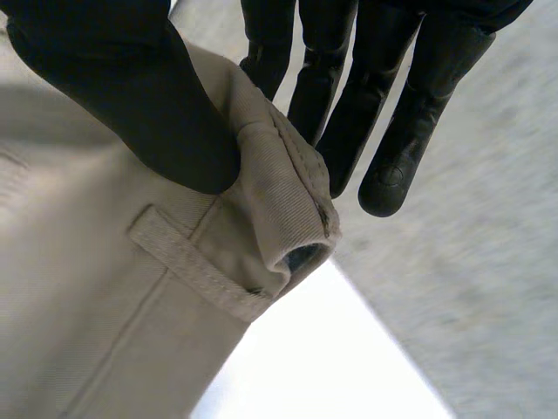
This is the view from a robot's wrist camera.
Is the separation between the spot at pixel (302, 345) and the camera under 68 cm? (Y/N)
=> Y
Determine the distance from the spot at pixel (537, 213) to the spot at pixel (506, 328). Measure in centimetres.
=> 19.3 cm
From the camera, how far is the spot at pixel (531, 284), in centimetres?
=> Roughly 53.5 cm.
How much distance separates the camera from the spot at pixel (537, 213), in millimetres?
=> The depth is 529 mm.
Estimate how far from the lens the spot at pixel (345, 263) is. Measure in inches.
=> Somewhere near 27.3 in.
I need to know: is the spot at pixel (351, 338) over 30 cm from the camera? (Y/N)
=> Y
